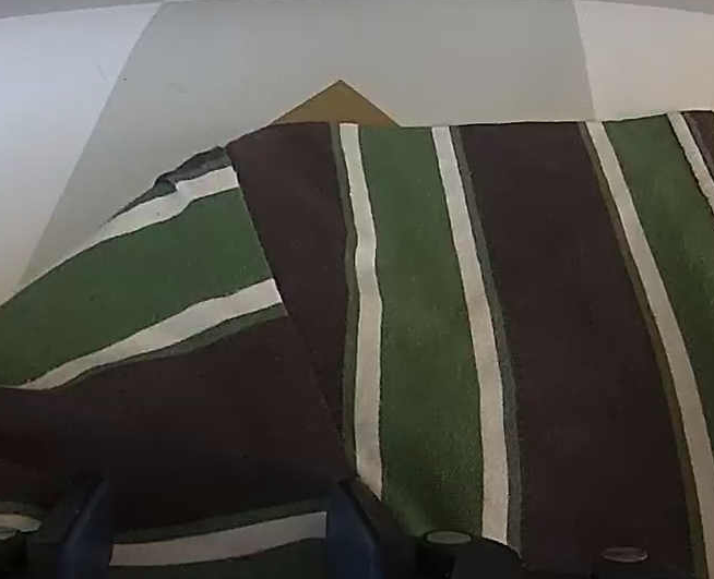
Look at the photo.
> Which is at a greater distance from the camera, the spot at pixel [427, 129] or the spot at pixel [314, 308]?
the spot at pixel [427, 129]
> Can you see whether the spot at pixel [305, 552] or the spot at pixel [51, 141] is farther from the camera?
the spot at pixel [51, 141]
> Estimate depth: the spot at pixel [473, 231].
8.8 inches
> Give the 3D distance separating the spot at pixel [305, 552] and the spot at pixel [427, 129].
5.9 inches
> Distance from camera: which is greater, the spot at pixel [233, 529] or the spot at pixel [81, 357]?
the spot at pixel [81, 357]
